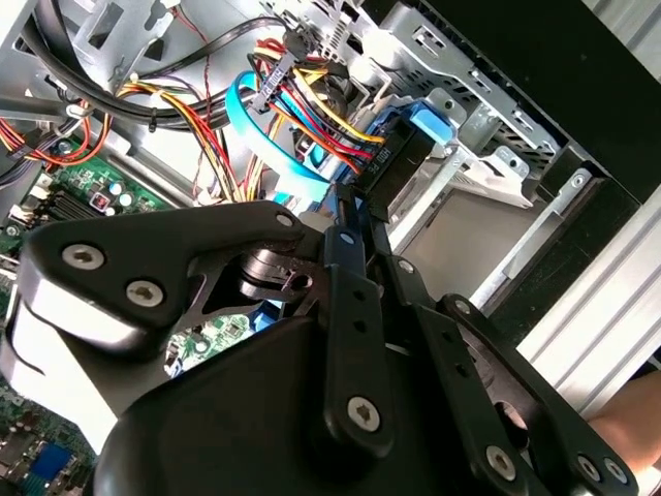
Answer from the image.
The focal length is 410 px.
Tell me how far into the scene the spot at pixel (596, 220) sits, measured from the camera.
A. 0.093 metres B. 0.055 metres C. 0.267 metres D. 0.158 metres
D. 0.158 metres
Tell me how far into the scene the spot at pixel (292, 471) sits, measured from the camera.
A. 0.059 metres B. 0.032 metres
A. 0.059 metres
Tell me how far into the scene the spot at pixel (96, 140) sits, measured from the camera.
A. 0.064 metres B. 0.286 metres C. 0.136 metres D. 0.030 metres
B. 0.286 metres
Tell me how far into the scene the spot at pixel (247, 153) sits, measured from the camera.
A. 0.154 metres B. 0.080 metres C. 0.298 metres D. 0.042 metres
C. 0.298 metres
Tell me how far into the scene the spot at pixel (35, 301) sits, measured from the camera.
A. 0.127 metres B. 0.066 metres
B. 0.066 metres
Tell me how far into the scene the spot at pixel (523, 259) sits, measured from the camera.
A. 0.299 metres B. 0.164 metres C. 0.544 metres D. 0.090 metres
B. 0.164 metres
